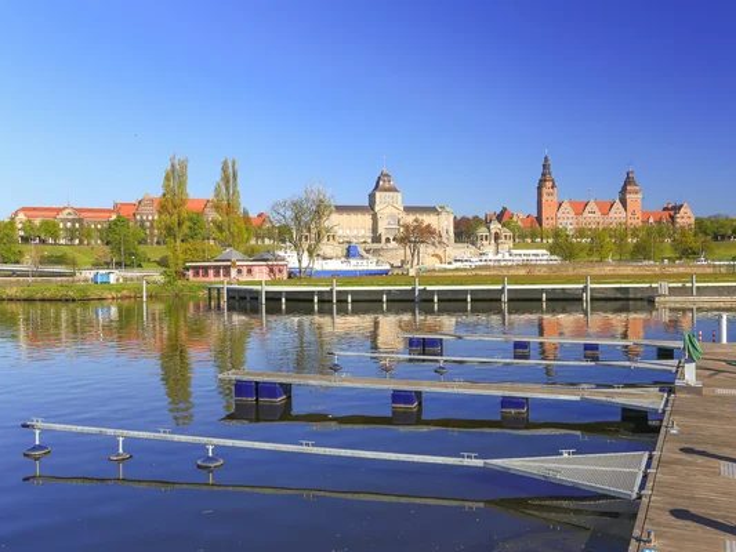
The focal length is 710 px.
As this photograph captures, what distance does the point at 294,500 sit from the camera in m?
14.9

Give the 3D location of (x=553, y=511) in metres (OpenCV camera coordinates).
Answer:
(3.64, 4.64, 13.93)

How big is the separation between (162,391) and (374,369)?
9.13m

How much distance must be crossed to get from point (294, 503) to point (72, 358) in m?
25.1

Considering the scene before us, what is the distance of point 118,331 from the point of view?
48163mm

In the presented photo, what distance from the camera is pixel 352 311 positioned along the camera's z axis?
64.5 meters

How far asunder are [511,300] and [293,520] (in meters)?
59.0

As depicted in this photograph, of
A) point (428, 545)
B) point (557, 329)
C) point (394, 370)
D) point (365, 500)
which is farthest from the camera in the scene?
point (557, 329)

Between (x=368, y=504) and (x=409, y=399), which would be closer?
(x=368, y=504)

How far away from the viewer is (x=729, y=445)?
1402 centimetres

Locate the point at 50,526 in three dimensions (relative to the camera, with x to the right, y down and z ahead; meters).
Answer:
(-6.10, 4.82, 13.77)

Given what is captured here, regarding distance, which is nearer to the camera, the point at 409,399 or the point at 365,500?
the point at 365,500

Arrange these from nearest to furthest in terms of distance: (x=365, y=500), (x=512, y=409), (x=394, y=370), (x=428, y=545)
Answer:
(x=428, y=545), (x=365, y=500), (x=512, y=409), (x=394, y=370)

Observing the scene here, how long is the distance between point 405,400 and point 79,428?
31.3 feet

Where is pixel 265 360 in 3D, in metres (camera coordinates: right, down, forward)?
(-4.94, 4.11, 34.50)

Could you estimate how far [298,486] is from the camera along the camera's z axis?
1576 centimetres

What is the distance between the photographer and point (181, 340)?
141 feet

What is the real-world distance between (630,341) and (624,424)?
996cm

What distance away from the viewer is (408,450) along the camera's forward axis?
720 inches

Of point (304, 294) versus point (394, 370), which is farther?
point (304, 294)

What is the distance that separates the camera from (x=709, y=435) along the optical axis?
14791 mm

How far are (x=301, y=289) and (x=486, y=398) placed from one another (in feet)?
161

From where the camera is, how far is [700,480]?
1194 cm
